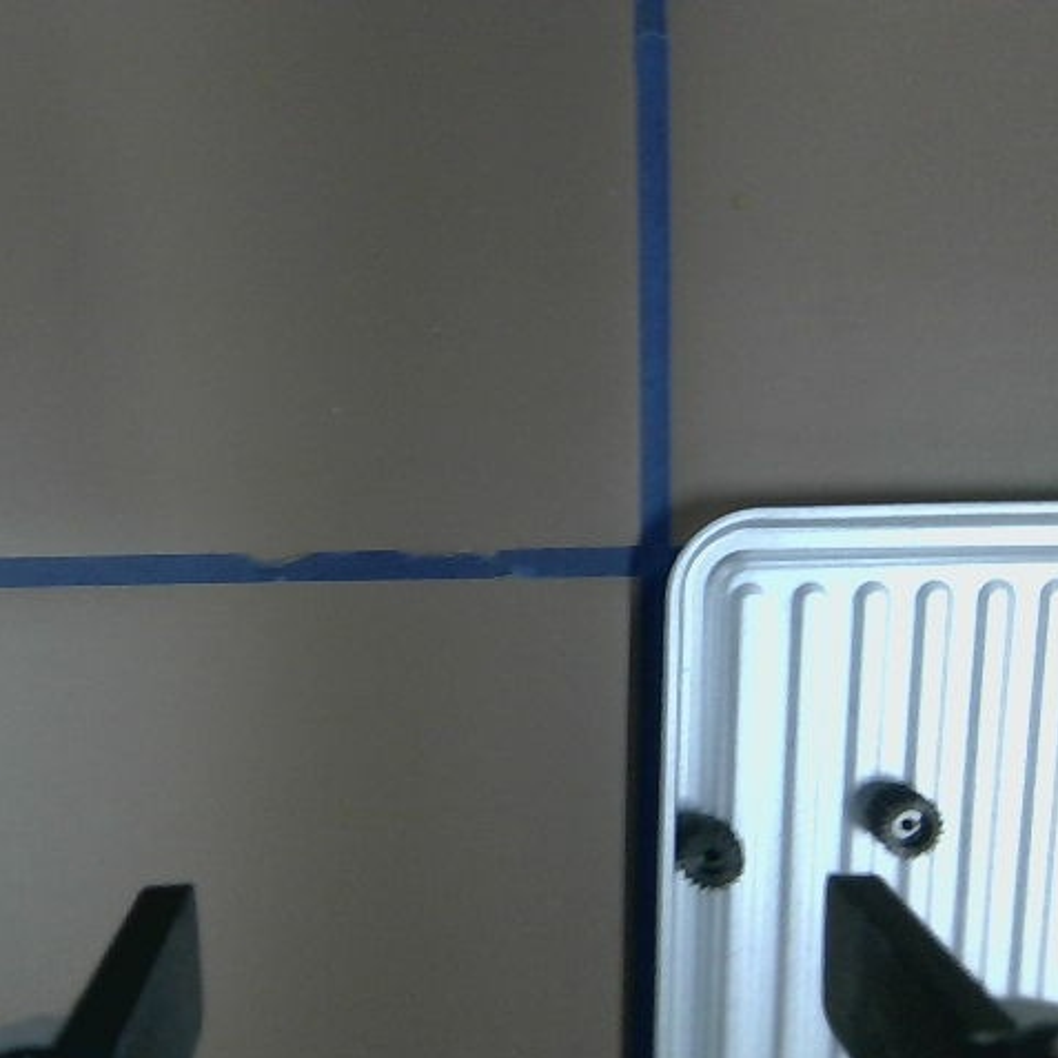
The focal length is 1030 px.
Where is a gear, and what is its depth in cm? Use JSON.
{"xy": [706, 843], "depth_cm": 33.5}
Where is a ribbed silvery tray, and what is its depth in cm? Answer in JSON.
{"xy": [943, 648], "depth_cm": 33.9}
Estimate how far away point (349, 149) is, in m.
0.323
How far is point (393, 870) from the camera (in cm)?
35.6
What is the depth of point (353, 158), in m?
0.324
